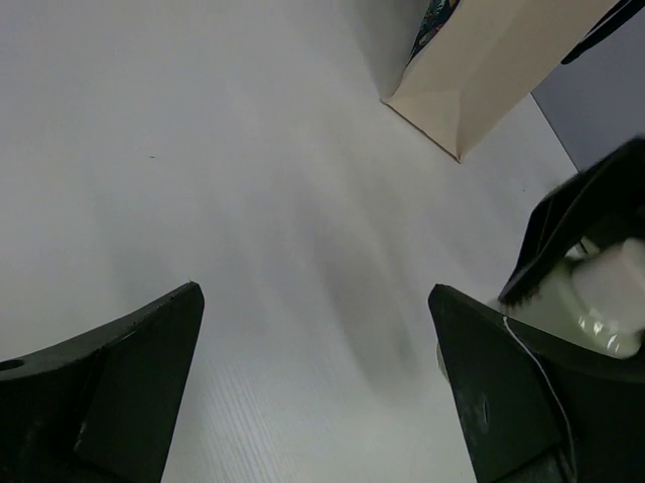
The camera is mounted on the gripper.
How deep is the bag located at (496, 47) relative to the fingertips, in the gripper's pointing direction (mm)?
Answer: 394
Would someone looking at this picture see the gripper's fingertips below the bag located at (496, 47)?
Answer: yes
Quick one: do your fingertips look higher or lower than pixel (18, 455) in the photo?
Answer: higher
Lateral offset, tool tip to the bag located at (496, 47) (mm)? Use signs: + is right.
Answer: 202
